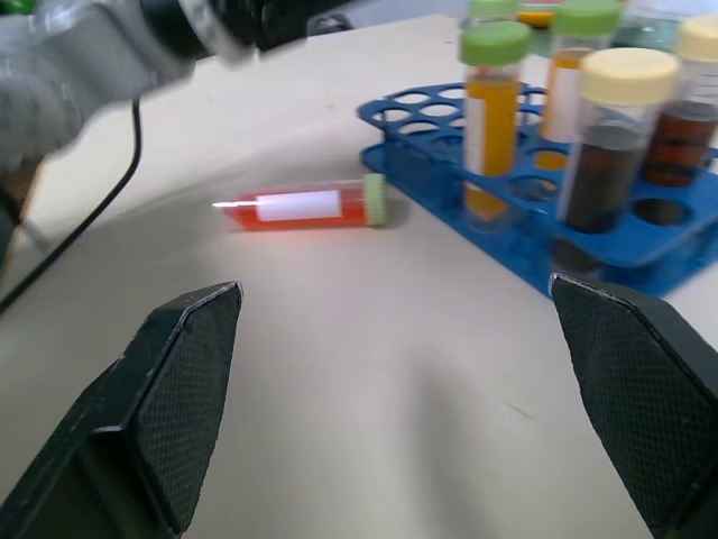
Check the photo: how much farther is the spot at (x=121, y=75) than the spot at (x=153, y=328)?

around 0.161 metres

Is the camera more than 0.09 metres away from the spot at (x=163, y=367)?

no

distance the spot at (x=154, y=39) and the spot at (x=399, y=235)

around 0.175 metres

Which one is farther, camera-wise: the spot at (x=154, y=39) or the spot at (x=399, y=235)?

the spot at (x=399, y=235)

